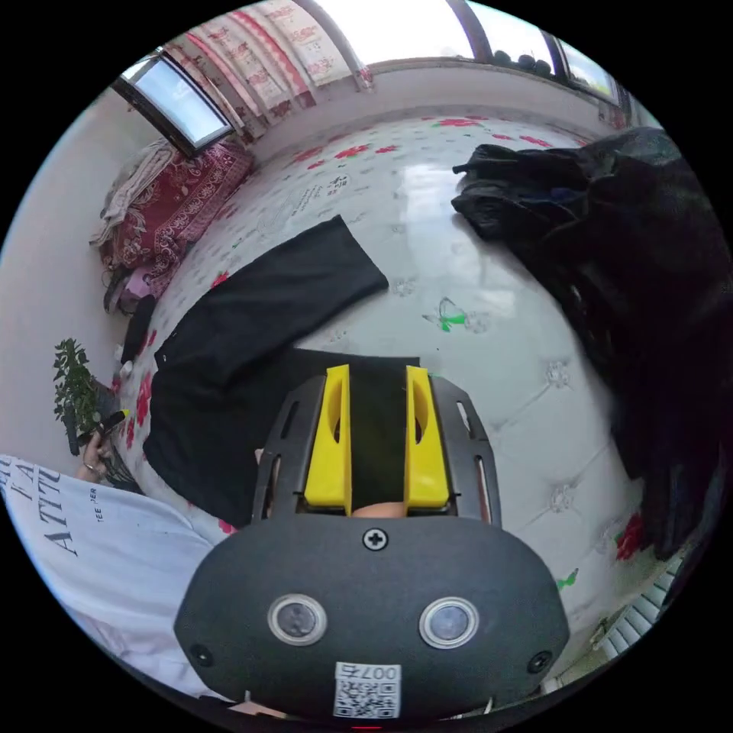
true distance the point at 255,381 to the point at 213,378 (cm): 10
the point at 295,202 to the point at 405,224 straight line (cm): 41
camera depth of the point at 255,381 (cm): 29
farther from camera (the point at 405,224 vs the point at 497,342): point at 405,224
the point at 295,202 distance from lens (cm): 48
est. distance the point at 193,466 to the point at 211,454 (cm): 6
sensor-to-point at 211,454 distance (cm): 27
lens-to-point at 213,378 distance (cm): 31
